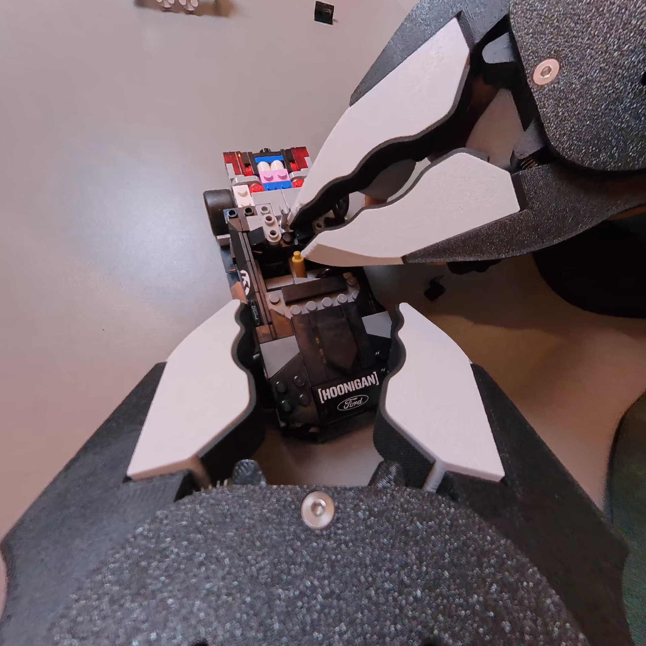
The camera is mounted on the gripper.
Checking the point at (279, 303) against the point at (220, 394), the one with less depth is the point at (220, 394).
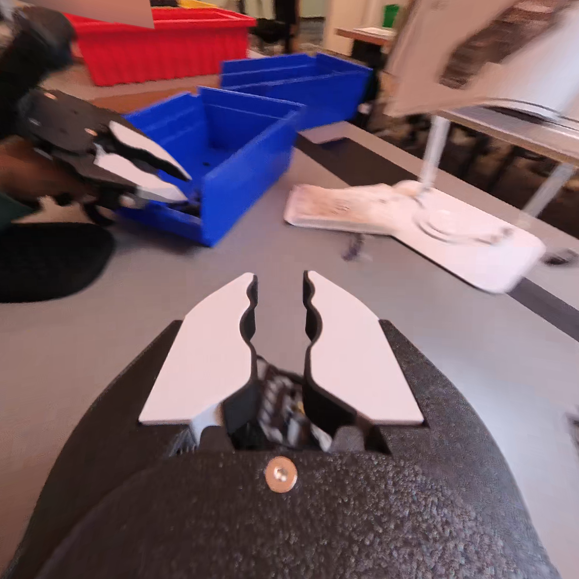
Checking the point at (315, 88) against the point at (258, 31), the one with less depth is the point at (315, 88).
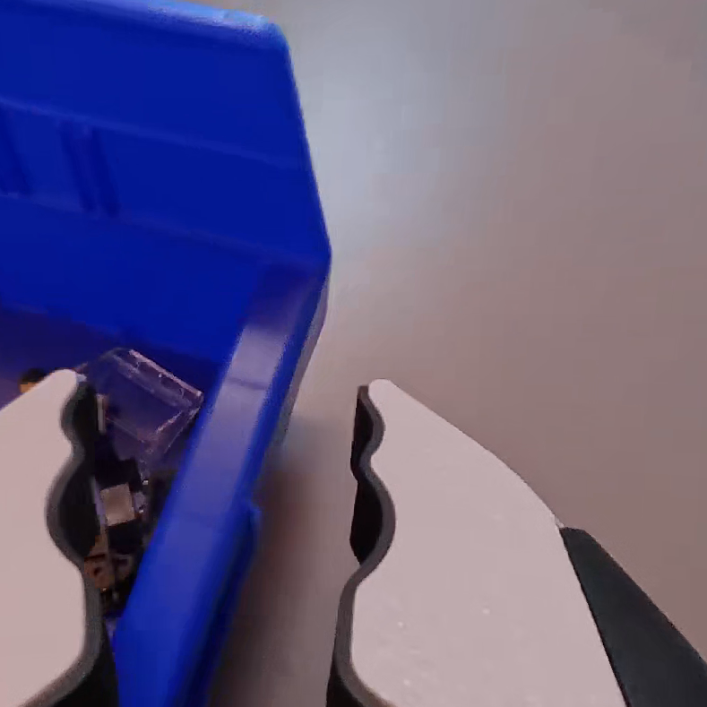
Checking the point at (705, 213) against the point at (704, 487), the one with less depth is the point at (704, 487).
